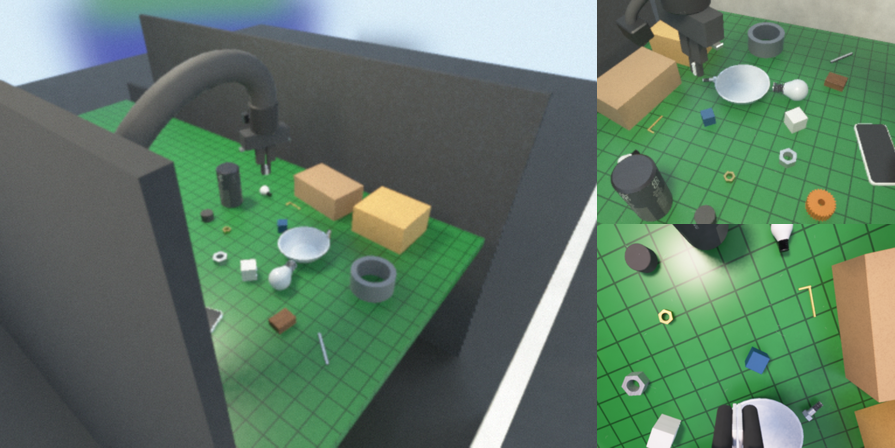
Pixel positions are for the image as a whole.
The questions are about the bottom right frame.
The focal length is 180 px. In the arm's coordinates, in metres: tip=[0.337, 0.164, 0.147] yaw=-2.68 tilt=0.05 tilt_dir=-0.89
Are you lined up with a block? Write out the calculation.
Block: at (756, 360)
Spot straight below the gripper: (738, 343)
Offset right in the picture ≈ 0.027 m
Offset up in the picture ≈ -0.018 m
Picture right, in the arm's axes = (cos(yaw), sin(yaw)) = (cos(-2.68), sin(-2.68)) = (-0.895, -0.445)
Picture up, in the arm's axes = (-sin(yaw), cos(yaw)) = (0.445, -0.895)
Move = offset right × picture right + offset up × picture up = 0.027 × (-0.895, -0.445) + (-0.018) × (0.445, -0.895) = (-0.032, 0.004) m
Goal = tip + move = (0.337, 0.164) + (-0.032, 0.004) = (0.305, 0.168) m
Length of the move = √((-0.032)² + 0.004²) = 0.032 m
Lined up (within 0.02 m)? 0.032 ≥ 0.02, so no
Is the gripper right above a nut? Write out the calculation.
Nut: at (662, 317)
Spot straight below the gripper: (738, 343)
Offset right in the picture ≈ -0.115 m
Offset up in the picture ≈ 0.044 m
Picture right, in the arm's axes = (cos(yaw), sin(yaw)) = (cos(-2.68), sin(-2.68)) = (-0.895, -0.445)
Picture up, in the arm's axes = (-sin(yaw), cos(yaw)) = (0.445, -0.895)
Move = offset right × picture right + offset up × picture up = -0.115 × (-0.895, -0.445) + 0.044 × (0.445, -0.895) = (0.123, 0.012) m
Goal = tip + move = (0.337, 0.164) + (0.123, 0.012) = (0.460, 0.176) m
Length of the move = √(0.123² + 0.012²) = 0.124 m
Lined up (within 0.02 m)? 0.124 ≥ 0.02, so no
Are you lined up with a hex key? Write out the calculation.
Hex key: at (810, 298)
Spot straight below the gripper: (738, 343)
Offset right in the picture ≈ 0.109 m
Offset up in the picture ≈ 0.070 m
Picture right, in the arm's axes = (cos(yaw), sin(yaw)) = (cos(-2.68), sin(-2.68)) = (-0.895, -0.445)
Picture up, in the arm's axes = (-sin(yaw), cos(yaw)) = (0.445, -0.895)
Move = offset right × picture right + offset up × picture up = 0.109 × (-0.895, -0.445) + 0.070 × (0.445, -0.895) = (-0.066, -0.111) m
Goal = tip + move = (0.337, 0.164) + (-0.066, -0.111) = (0.271, 0.053) m
Length of the move = √((-0.066)² + (-0.111)²) = 0.129 m
Lined up (within 0.02 m)? 0.129 ≥ 0.02, so no
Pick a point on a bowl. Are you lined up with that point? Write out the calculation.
Bowl: at (775, 424)
Spot straight below the gripper: (738, 343)
Offset right in the picture ≈ 0.062 m
Offset up in the picture ≈ -0.137 m
Picture right, in the arm's axes = (cos(yaw), sin(yaw)) = (cos(-2.68), sin(-2.68)) = (-0.895, -0.445)
Picture up, in the arm's axes = (-sin(yaw), cos(yaw)) = (0.445, -0.895)
Move = offset right × picture right + offset up × picture up = 0.062 × (-0.895, -0.445) + (-0.137) × (0.445, -0.895) = (-0.116, 0.095) m
Goal = tip + move = (0.337, 0.164) + (-0.116, 0.095) = (0.221, 0.259) m
Length of the move = √((-0.116)² + 0.095²) = 0.150 m
Lined up (within 0.02 m)? 0.150 ≥ 0.02, so no
